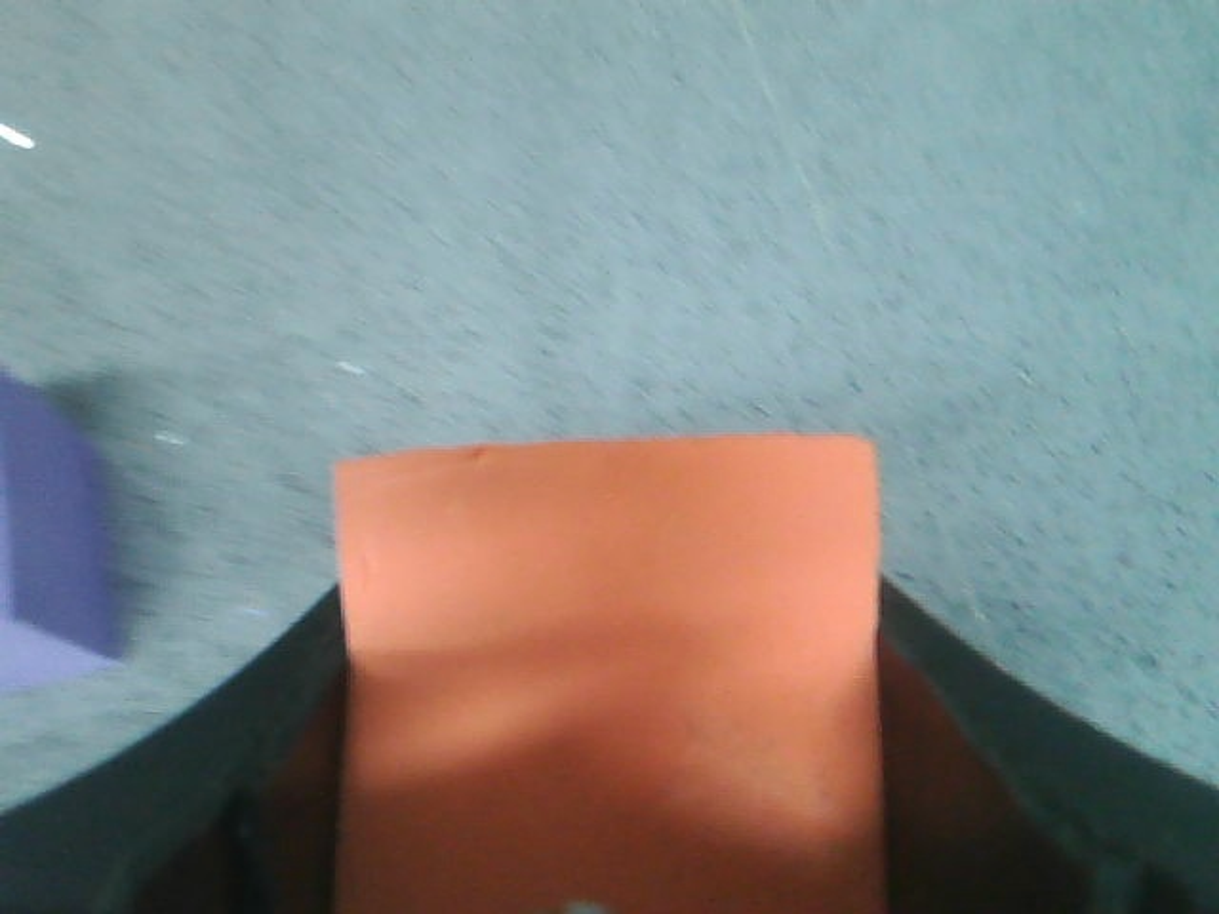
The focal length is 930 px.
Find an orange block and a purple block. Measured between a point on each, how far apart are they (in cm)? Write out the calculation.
Orange block: at (612, 638), depth ≈ 9.3 cm
Purple block: at (58, 604), depth ≈ 20.4 cm
Difference in the image plane ≈ 12.2 cm
Depth difference = 20.4 - 9.3 = 11.1 cm
Distance = √(difference in the image plane² + depth difference²) = √(12.2² + 11.1²) = 16.5 cm
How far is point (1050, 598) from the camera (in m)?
0.263
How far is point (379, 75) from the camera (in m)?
0.314
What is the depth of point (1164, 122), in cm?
33.7
